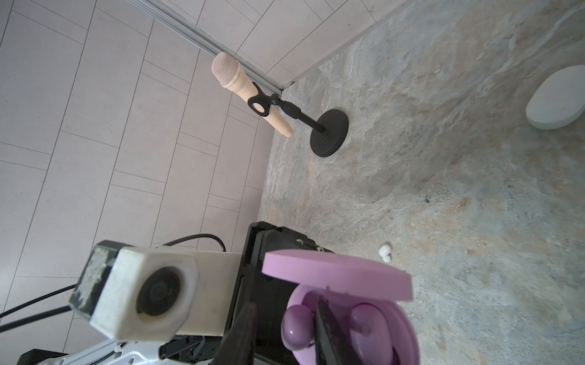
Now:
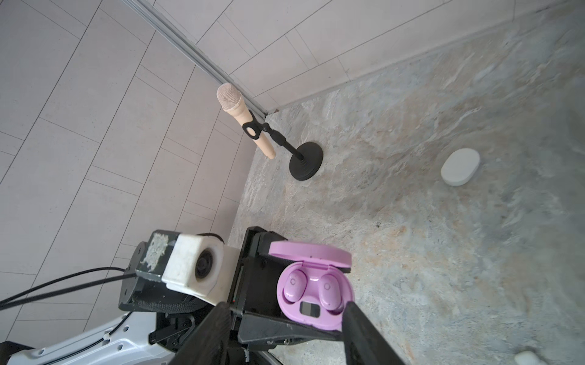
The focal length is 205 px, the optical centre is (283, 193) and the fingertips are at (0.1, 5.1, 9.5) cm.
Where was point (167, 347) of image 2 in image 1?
[181, 360]
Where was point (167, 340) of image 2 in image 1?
[179, 354]
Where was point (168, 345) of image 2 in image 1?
[181, 358]
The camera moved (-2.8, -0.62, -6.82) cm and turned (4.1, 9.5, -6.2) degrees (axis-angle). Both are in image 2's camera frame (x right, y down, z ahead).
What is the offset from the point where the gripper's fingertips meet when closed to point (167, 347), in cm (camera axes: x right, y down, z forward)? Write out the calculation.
Match in image 1: (181, 360)
Lens distortion: small
Corrected for the turn = (181, 360) rotated by (-4.1, -9.5, 6.2) degrees = (102, 392)
Shift in x = 102 − 167 = -65 px
Pixels from centre = 102 − 283 = -181 px
Depth = (focal length × move right − pixels from centre × move ahead) ÷ shift = (205 × (-2.8) − (-181) × (-6.82)) ÷ (-65) = (-574 − 1234.42) ÷ (-65) = -1808.42 ÷ (-65) = 27.8 cm
Right of the camera ≈ -15.8 cm
Down from the camera ≈ 19.6 cm
Offset = (right, down, depth) − fingertips = (-15.8, 19.6, 27.8) − (0.1, 5.1, 9.5) = (-15.9, 14.5, 18.3) cm
Between the fingers? no
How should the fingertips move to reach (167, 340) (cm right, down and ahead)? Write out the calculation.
Match in image 1: (179, 354)
Lens distortion: small
Corrected for the turn = (179, 354) rotated by (-4.1, -9.5, 6.2) degrees = (101, 384)
Shift in x = 101 − 167 = -66 px
Pixels from centre = 101 − 283 = -182 px
Depth = (focal length × move right − pixels from centre × move ahead) ÷ shift = (205 × (-2.8) − (-182) × (-6.82)) ÷ (-66) = (-574 − 1241.24) ÷ (-66) = -1815.24 ÷ (-66) = 27.5 cm
Right of the camera ≈ -15.6 cm
Down from the camera ≈ 18.4 cm
Offset = (right, down, depth) − fingertips = (-15.6, 18.4, 27.5) − (0.1, 5.1, 9.5) = (-15.7, 13.3, 18.0) cm
Between the fingers? no
